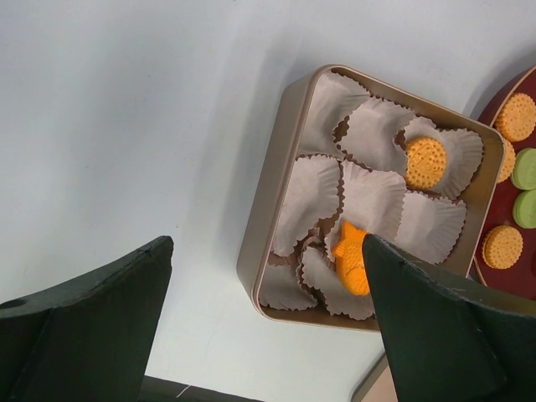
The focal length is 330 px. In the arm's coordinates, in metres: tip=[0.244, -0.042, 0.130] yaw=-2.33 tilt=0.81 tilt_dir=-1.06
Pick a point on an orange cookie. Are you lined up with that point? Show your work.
Orange cookie: at (427, 155)
Spot straight below the gripper: (224, 208)
Gap right in the image ≈ 0.184 m
Gap up in the image ≈ 0.041 m
Image right, in the arm's axes = (cos(yaw), sin(yaw)) = (cos(-2.33), sin(-2.33)) = (-0.688, -0.725)
Image up, in the arm's axes = (-sin(yaw), cos(yaw)) = (0.725, -0.688)
Move = gap right × image right + gap up × image up = 0.184 × (-0.688, -0.725) + 0.041 × (0.725, -0.688) = (-0.097, -0.162) m
New position = tip + move = (0.244, -0.042) + (-0.097, -0.162) = (0.147, -0.204) m
Length of the move = √((-0.097)² + (-0.162)²) = 0.189 m
Lined up (within 0.02 m)? 0.189 ≥ 0.02, so no
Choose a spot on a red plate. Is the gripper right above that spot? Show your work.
Red plate: at (516, 280)
Spot straight below the gripper: (224, 208)
Gap right in the image ≈ 0.333 m
Gap up in the image ≈ -0.101 m
Image right, in the arm's axes = (cos(yaw), sin(yaw)) = (cos(-2.33), sin(-2.33)) = (-0.688, -0.725)
Image up, in the arm's axes = (-sin(yaw), cos(yaw)) = (0.725, -0.688)
Move = gap right × image right + gap up × image up = 0.333 × (-0.688, -0.725) + (-0.101) × (0.725, -0.688) = (-0.302, -0.172) m
New position = tip + move = (0.244, -0.042) + (-0.302, -0.172) = (-0.058, -0.214) m
Length of the move = √((-0.302)² + (-0.172)²) = 0.348 m
Lined up (within 0.02 m)? 0.348 ≥ 0.02, so no
